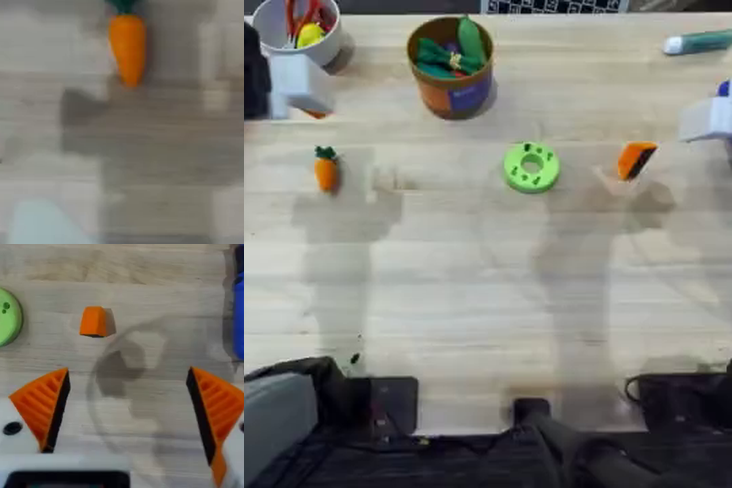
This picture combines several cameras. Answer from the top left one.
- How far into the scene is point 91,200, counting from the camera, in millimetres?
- 396 millimetres.
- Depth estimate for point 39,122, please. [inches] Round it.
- 15 inches.
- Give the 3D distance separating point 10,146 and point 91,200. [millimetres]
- 81 millimetres.
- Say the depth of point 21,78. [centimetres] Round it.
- 39 centimetres.
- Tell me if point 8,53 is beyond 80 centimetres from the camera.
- No.
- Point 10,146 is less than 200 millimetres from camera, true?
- No.
